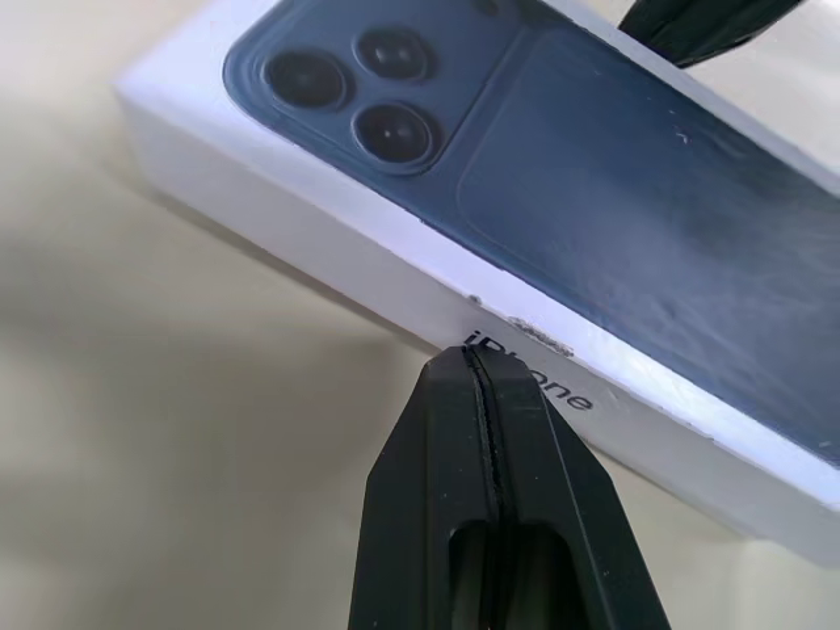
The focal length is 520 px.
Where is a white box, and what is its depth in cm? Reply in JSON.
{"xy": [205, 154], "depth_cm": 8.7}
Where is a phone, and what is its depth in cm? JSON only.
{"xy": [486, 114], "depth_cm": 10.3}
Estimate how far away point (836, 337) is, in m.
0.11
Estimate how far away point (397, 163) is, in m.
0.09
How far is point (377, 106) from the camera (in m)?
0.10
